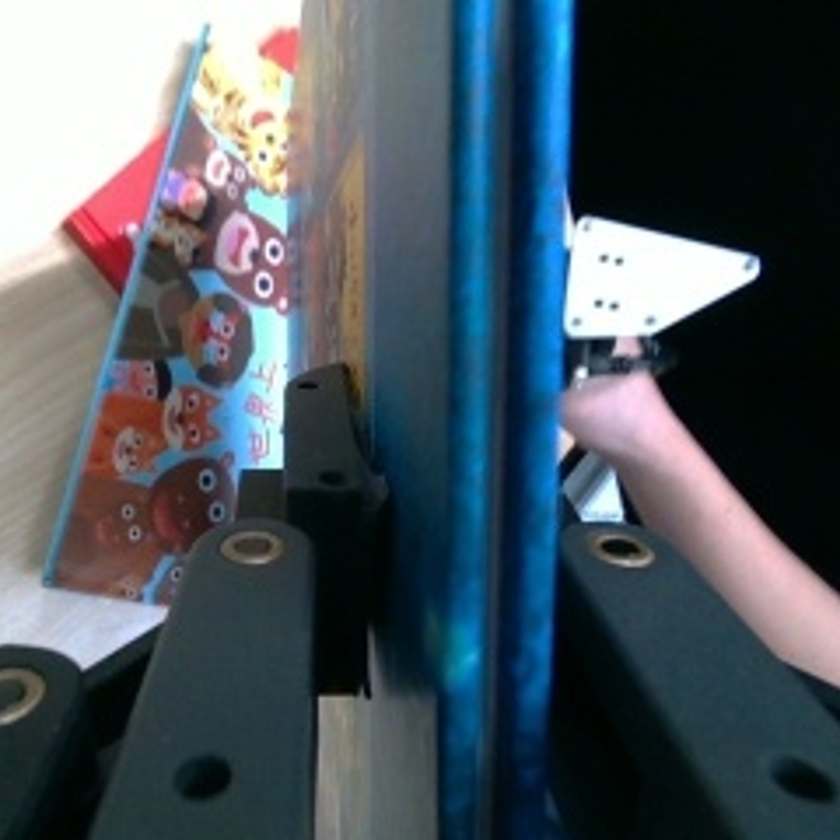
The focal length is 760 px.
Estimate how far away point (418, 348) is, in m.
0.072
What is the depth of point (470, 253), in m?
0.061
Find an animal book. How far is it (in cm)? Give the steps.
Location: (183, 411)
Endpoints: (137, 600), (285, 67)
Size in pixels = √((285 - 137)² + (600 - 67)²) = 553 px
True size ≈ 26.7 cm
Distance from the camera = focal length × true size / size in pixels = 760 × 26.7 / 553 = 36.7 cm
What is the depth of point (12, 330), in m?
0.310
